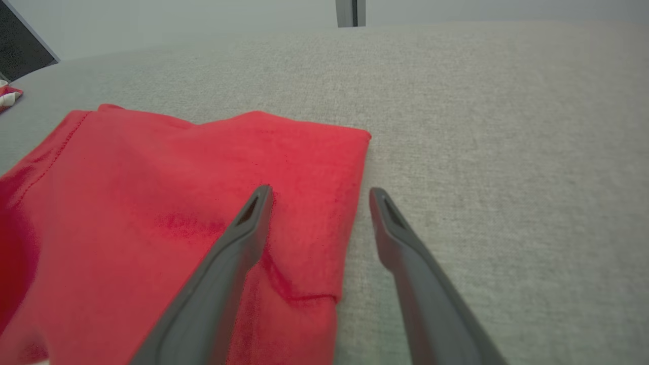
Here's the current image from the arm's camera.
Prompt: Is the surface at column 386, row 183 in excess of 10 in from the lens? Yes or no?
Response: no

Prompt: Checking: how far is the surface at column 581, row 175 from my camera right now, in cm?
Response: Close to 12.4 cm.

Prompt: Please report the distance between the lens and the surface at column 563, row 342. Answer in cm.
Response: Looks like 8.6 cm.

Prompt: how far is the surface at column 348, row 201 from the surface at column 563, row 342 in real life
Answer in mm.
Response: That's roughly 98 mm.

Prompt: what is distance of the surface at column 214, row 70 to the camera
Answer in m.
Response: 0.256 m, roughly.

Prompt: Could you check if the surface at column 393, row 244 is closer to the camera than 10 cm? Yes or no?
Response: yes

